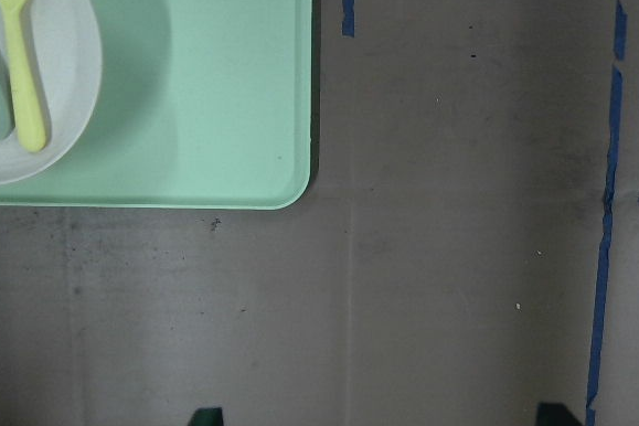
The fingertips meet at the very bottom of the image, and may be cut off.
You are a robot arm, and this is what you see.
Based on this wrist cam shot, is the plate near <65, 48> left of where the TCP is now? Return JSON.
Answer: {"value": true}
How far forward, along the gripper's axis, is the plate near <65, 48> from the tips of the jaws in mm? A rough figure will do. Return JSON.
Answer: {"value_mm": 279}
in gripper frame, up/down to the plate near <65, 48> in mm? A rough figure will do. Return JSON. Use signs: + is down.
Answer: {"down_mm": -184}
